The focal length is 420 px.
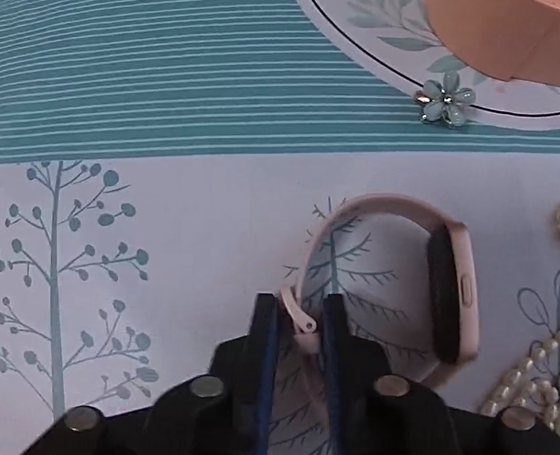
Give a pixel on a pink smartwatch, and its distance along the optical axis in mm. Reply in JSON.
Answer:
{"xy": [454, 295], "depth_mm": 114}

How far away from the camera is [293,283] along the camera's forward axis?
13.7cm

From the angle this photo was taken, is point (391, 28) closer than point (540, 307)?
No

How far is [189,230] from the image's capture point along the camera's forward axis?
14.2 cm

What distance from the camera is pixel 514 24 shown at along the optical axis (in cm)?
12.6

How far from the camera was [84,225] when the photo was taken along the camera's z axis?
0.143 m

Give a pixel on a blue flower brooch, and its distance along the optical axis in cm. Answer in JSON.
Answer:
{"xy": [444, 103], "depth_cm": 15.0}

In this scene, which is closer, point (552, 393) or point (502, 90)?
point (552, 393)

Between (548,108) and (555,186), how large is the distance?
1.52 inches

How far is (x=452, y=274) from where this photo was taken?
0.378 feet

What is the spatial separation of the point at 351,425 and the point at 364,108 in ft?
0.384

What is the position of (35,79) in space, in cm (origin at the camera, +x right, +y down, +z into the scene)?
(-11.5, -6.6, 16.1)

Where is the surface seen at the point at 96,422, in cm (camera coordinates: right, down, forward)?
(-3.7, 4.0, 7.2)

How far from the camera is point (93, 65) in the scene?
0.162m

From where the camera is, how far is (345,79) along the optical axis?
157mm

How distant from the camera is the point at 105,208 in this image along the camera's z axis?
0.145m

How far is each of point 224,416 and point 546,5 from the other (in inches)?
6.34

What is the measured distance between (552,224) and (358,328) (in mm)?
89

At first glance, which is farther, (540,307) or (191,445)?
(540,307)
